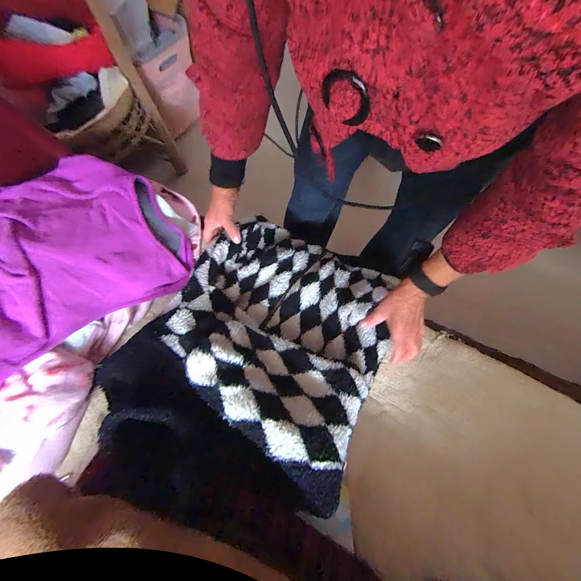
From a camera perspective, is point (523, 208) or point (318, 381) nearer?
point (523, 208)

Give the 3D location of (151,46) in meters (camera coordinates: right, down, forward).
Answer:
(-0.573, -1.000, 1.065)

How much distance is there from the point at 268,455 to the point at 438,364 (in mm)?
376

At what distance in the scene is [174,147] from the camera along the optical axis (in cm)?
119.2

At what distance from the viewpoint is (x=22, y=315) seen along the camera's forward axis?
1.351ft

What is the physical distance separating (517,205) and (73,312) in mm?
651

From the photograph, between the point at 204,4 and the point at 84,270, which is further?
the point at 84,270

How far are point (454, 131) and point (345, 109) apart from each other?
9.1 centimetres

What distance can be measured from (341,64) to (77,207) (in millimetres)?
553

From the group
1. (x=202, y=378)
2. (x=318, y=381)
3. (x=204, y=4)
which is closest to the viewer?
(x=204, y=4)

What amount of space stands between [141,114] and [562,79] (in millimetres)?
1204

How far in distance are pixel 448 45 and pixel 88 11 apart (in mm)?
1154

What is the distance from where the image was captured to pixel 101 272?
0.48 meters

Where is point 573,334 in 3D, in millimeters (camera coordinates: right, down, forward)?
(1342, 207, 1230)

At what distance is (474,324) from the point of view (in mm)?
1652

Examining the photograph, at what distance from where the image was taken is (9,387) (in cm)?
38.1

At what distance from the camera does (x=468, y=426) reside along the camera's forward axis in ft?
1.57

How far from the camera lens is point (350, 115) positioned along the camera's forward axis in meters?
0.23

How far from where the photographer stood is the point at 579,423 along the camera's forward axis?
50.5 cm

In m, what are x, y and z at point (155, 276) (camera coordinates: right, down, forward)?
(-0.275, -0.029, 0.528)

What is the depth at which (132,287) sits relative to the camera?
50.3 centimetres

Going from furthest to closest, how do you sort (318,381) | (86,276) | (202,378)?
(86,276) > (318,381) > (202,378)

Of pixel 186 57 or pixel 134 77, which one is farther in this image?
pixel 186 57
